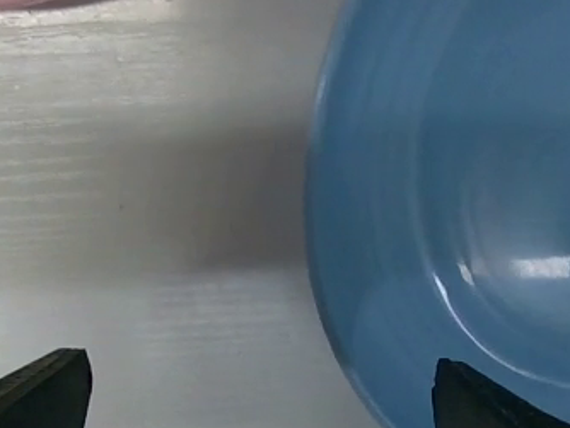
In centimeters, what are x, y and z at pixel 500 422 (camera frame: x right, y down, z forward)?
(3.3, 3.2, 10.0)

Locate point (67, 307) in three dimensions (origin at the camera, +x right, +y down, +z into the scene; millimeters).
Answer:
(-59, 26, 180)

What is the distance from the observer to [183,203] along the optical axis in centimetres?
17.4

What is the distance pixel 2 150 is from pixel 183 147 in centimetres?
4.4

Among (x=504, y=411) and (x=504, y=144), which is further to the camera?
(x=504, y=144)

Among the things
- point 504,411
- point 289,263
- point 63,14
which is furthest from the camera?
point 289,263

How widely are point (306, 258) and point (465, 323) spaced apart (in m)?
0.050

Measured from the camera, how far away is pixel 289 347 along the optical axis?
0.615ft

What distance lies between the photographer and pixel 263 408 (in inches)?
7.59

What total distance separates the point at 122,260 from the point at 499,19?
0.111 m

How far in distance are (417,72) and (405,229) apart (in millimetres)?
39

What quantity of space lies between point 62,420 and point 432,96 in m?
0.113

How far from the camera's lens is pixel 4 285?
17.7 centimetres

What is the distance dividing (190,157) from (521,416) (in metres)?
0.102

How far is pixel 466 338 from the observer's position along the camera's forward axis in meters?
0.188

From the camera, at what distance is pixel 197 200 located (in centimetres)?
17.4

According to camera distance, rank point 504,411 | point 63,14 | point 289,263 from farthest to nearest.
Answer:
point 289,263 > point 63,14 > point 504,411

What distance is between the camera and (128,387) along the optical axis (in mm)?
188

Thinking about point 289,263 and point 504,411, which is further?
point 289,263

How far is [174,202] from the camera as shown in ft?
0.569

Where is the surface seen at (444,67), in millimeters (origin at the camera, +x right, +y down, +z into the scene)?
(38, -35, 167)

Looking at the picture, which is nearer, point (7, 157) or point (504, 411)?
point (504, 411)

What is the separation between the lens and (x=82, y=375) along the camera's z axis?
0.147m
